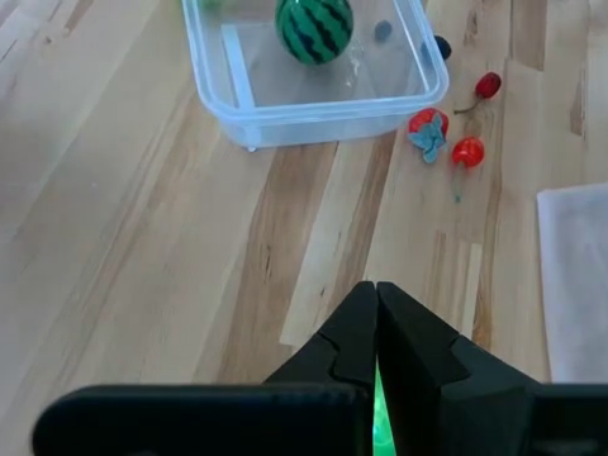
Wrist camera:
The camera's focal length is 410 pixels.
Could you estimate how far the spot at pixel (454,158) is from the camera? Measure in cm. 33.1
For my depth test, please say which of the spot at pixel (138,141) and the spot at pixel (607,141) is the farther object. spot at pixel (607,141)
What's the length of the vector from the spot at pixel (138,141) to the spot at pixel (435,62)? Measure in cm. 21.4
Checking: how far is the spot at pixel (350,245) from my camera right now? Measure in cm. 29.4
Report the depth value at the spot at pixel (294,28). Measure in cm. 31.0
